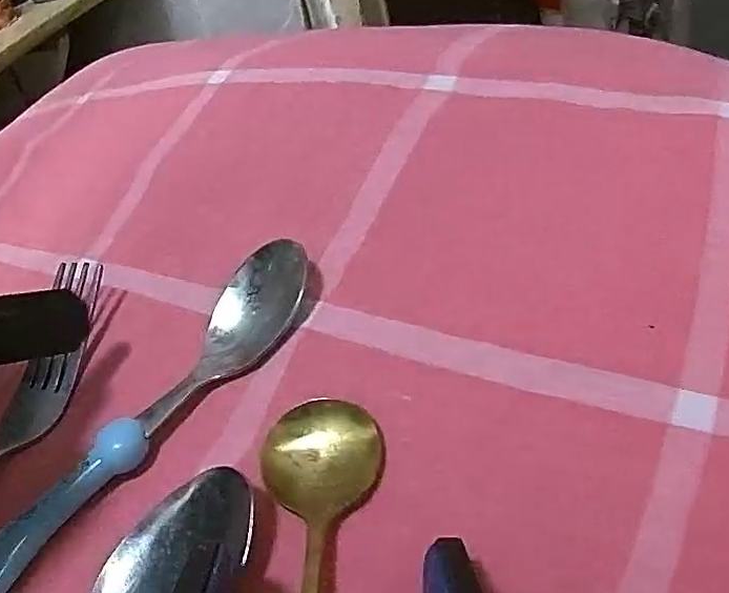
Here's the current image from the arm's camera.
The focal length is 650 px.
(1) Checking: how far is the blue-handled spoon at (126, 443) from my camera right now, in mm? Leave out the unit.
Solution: 155
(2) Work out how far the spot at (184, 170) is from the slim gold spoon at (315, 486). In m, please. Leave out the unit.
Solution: 0.148
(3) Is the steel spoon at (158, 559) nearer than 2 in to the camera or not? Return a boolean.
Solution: false
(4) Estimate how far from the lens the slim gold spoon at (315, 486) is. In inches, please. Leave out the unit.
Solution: 5.2
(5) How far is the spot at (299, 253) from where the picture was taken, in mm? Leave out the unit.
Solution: 176
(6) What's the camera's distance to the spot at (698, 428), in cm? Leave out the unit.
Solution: 12.1
